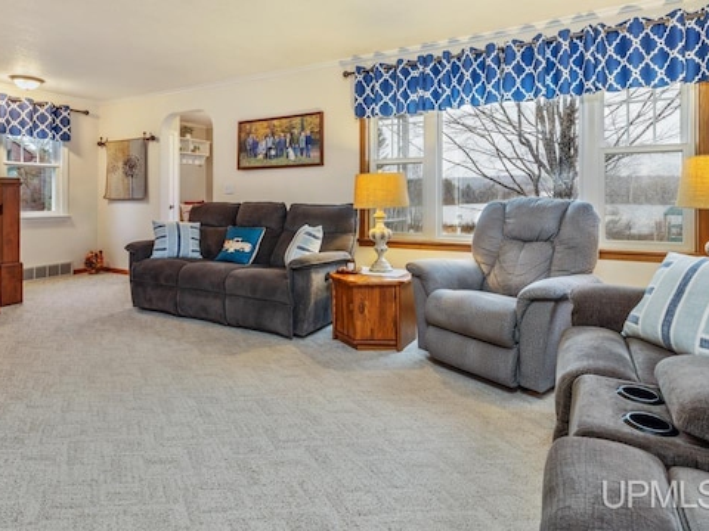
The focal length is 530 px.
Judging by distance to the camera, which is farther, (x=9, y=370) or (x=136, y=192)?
(x=136, y=192)

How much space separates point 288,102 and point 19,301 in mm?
3223

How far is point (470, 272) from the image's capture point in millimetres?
3473

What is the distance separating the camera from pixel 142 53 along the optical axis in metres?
4.65

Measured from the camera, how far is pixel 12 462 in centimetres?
193

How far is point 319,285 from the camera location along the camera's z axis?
13.0 feet

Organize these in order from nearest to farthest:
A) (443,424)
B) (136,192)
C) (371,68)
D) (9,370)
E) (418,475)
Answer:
(418,475), (443,424), (9,370), (371,68), (136,192)

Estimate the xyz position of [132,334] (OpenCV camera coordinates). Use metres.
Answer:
(-1.66, 0.51, 3.86)

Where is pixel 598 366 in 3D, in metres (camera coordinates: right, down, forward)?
(0.76, 0.32, 1.67)

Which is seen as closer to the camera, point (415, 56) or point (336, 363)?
point (336, 363)

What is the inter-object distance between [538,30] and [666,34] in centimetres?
84

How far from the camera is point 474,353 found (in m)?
2.89

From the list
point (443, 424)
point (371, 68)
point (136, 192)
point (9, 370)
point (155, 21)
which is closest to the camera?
point (443, 424)

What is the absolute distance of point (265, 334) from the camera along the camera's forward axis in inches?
154

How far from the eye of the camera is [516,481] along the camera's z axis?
1.88m

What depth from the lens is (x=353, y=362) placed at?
10.8 feet

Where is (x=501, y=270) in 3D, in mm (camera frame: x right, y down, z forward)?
(938, 33, 3408)

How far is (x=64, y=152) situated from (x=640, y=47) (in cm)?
628

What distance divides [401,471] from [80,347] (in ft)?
8.41

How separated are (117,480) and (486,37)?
152 inches

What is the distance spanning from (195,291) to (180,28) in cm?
205

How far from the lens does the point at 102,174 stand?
6912 mm

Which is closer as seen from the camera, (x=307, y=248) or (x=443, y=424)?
(x=443, y=424)
